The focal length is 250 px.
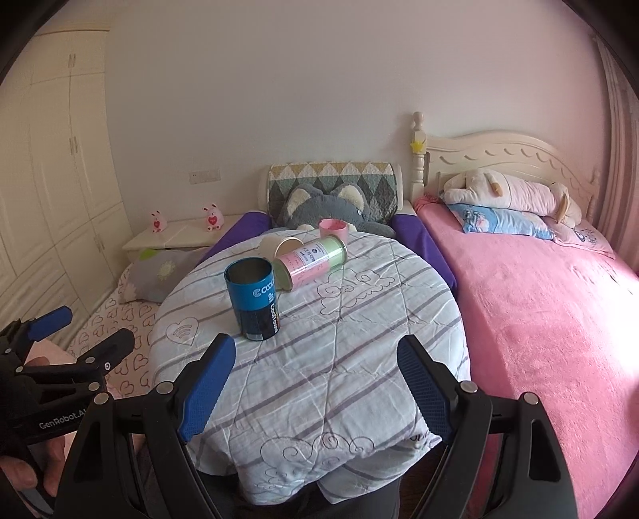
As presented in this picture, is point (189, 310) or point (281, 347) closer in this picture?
point (281, 347)

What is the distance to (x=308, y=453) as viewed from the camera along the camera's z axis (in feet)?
0.712

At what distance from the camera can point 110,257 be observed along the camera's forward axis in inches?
60.46

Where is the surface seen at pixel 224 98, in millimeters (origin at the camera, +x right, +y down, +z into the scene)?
(-544, -1060, 1141)

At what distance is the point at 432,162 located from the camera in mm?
1165

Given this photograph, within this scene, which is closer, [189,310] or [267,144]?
[189,310]

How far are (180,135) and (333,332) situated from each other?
5.469ft

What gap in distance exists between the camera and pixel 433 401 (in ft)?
0.243

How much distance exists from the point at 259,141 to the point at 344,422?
1.459 metres

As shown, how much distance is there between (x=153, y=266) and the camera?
1158mm

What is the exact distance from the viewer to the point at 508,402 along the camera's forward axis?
6.1 cm

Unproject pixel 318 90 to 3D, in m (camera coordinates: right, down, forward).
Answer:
(0.024, -1.001, 1.077)

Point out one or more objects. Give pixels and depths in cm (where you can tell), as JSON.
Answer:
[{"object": "pink blanket", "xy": [539, 319]}, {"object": "pink-and-green tube", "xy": [312, 262], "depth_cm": 43.5}]

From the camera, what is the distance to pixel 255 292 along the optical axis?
0.304m

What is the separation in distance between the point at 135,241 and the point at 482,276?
6.587 ft

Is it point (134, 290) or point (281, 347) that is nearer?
point (281, 347)

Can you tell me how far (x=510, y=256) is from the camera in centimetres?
75.6

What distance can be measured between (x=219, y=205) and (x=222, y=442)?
157.1 centimetres
